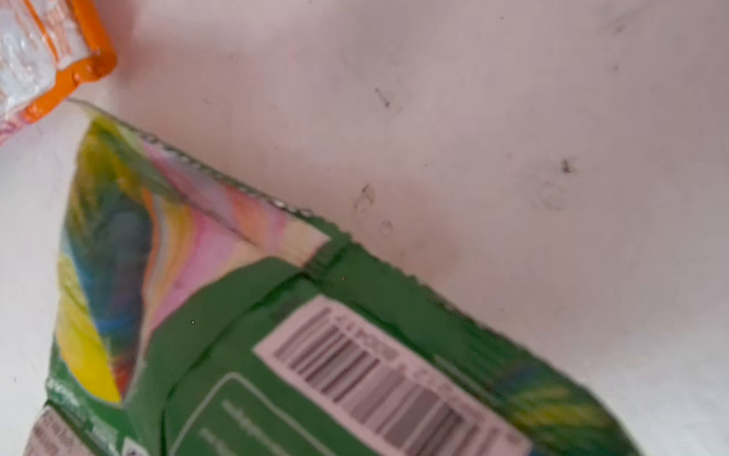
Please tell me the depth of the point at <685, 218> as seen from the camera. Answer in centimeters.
I'd estimate 11.5 centimeters.
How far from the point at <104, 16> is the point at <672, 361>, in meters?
About 0.154 meters, straight-line.
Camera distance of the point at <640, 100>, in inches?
The depth is 4.5 inches.
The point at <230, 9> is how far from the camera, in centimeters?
Looks like 12.6 centimeters.
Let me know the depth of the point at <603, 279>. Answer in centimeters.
Estimated at 11.8 centimeters.
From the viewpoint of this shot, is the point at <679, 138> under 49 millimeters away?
no
